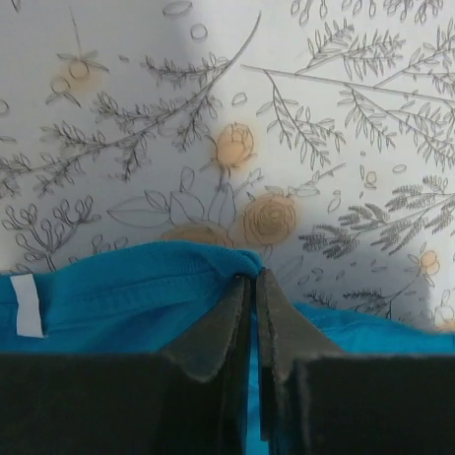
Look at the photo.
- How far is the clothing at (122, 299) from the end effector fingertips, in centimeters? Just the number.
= 6.2
